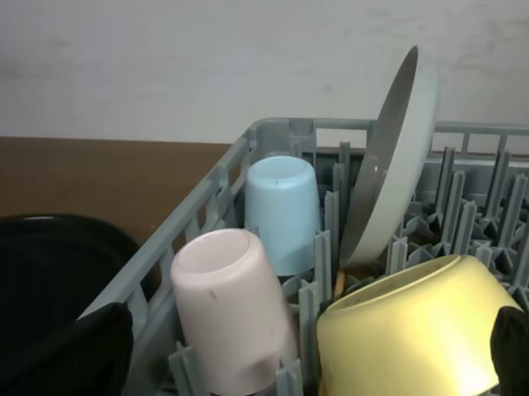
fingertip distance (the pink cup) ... 0.13 meters
